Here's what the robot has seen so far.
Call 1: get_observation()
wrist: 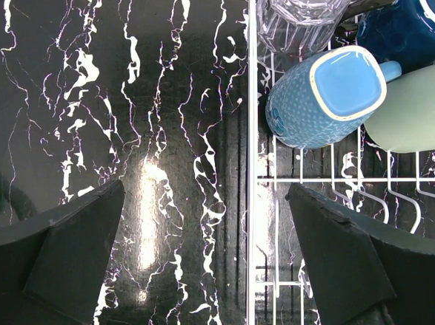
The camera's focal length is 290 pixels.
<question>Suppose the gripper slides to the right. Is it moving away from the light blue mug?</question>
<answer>no</answer>
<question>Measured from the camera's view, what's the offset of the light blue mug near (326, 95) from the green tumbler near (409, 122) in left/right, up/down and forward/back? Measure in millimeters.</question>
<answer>left by 85 millimetres, up by 14 millimetres, back by 39 millimetres</answer>
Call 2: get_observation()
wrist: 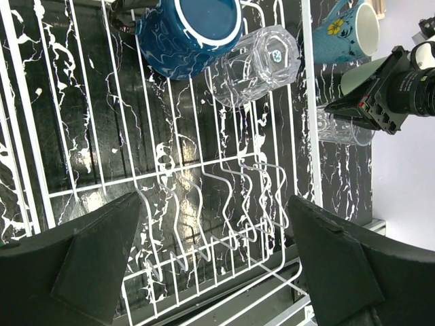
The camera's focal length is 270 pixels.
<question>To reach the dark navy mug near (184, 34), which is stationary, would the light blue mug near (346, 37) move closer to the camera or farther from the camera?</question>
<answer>closer</answer>
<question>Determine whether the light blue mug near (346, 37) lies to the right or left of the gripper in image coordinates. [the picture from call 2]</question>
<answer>right</answer>
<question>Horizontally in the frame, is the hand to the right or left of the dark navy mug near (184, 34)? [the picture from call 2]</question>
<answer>right</answer>
